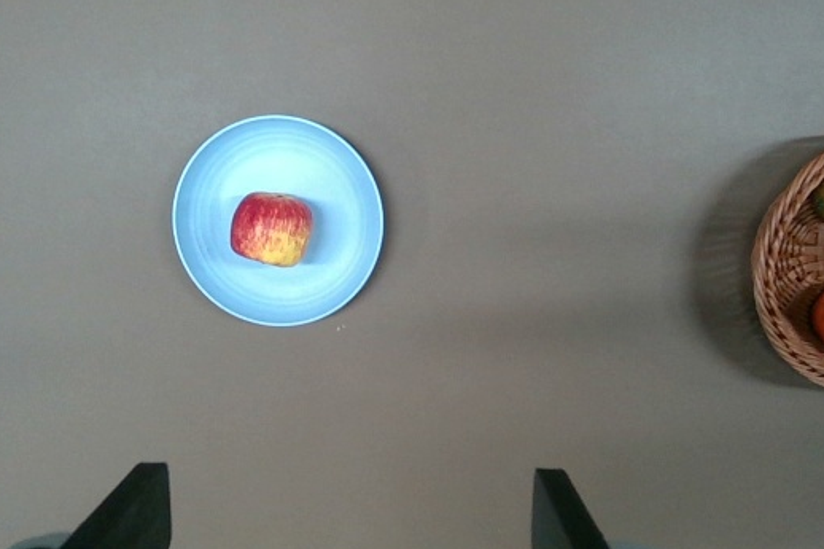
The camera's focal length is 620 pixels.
Q: Where's the blue plate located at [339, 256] relative to the claw, left or right?
A: Left
Q: Distance from the jaw tips to the blue plate along the approach axis?
A: 44 centimeters
Q: Compute the distance along the gripper's forward axis from the finger tips to the apple.
A: 37 centimeters
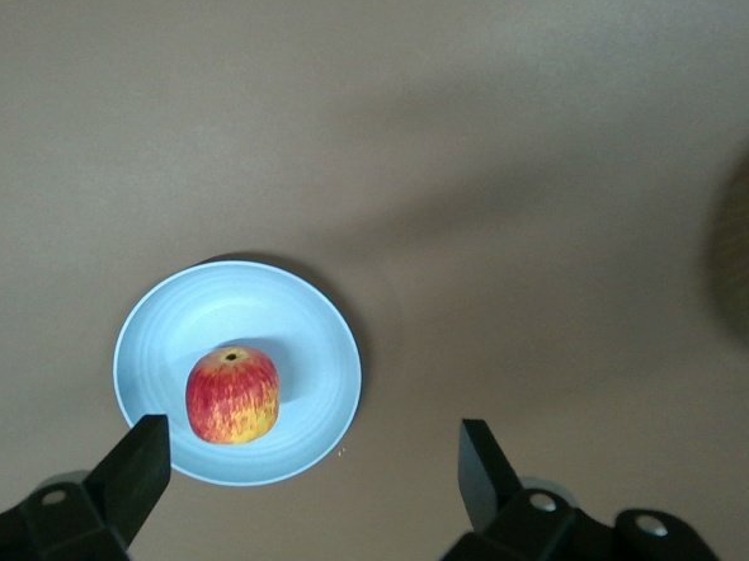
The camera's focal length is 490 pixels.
Q: Where's the light blue plate located at [304, 319] relative to the claw, left or right?
A: Left
Q: Distance from the jaw tips to the light blue plate located at [304, 319] along the approach axis?
A: 24 centimeters
